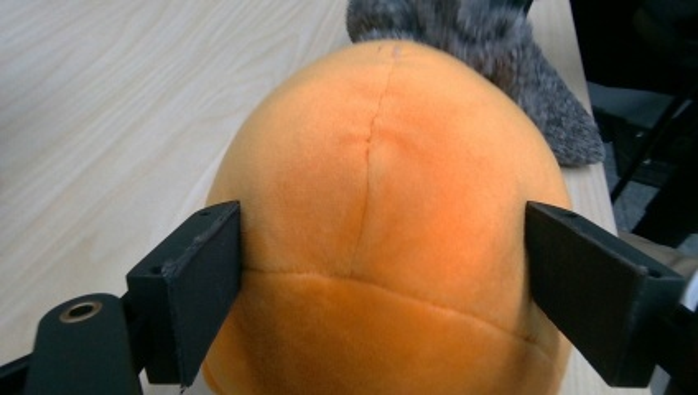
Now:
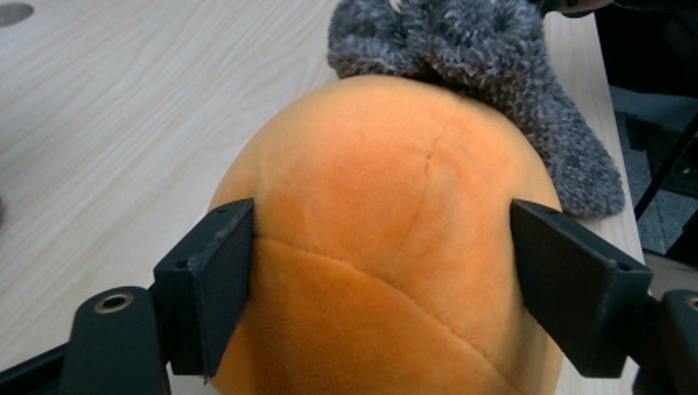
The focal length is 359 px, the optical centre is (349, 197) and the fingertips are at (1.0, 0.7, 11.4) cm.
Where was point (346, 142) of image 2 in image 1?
[360, 82]
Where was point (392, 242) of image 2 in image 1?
[398, 170]
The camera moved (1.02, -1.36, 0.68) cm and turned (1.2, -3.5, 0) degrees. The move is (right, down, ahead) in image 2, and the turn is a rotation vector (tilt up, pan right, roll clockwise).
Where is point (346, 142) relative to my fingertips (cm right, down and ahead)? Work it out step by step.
In image 1: (360, 82)
Lens distortion: small
Corrected for the turn = (360, 82) rotated by (-1.2, 3.5, 0) degrees = (382, 90)
Parallax in y = 90 - 142 = -52 px
Pixels from centre = 90 - 197 = -107 px
Depth = (focal length · move down - pixels from centre · move ahead) / parallax = (359 · (-1.36) - (-107) · 0.68) / (-52) = (-488.24 - (-72.76)) / (-52) = -415.48 / (-52) = 8.0 cm
Right of the camera = (x - centre x) · depth / focal length = (346 - 349) · 8.0 / 359 = -0.1 cm
Down from the camera = (y - centre y) · depth / focal length = (142 - 197) · 8.0 / 359 = -1.2 cm
Offset = (right, down, depth) - fingertips = (-0.1, -1.2, 8.0) - (1.0, 0.7, 11.4) = (-1.1, -1.9, -3.4) cm
Between the fingers? no
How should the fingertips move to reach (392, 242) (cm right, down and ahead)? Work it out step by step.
In image 1: (398, 170)
Lens distortion: small
Corrected for the turn = (398, 170) rotated by (-1.2, 3.5, 0) degrees = (420, 177)
Parallax in y = 177 - 242 = -65 px
Pixels from centre = 177 - 197 = -20 px
Depth = (focal length · move down - pixels from centre · move ahead) / parallax = (359 · (-1.36) - (-20) · 0.68) / (-65) = (-488.24 - (-13.6)) / (-65) = -474.64 / (-65) = 7.3 cm
Right of the camera = (x - centre x) · depth / focal length = (392 - 349) · 7.3 / 359 = 0.9 cm
Down from the camera = (y - centre y) · depth / focal length = (242 - 197) · 7.3 / 359 = 0.9 cm
Offset = (right, down, depth) - fingertips = (0.9, 0.9, 7.3) - (1.0, 0.7, 11.4) = (-0.1, 0.2, -4.1) cm
Between the fingers? maybe
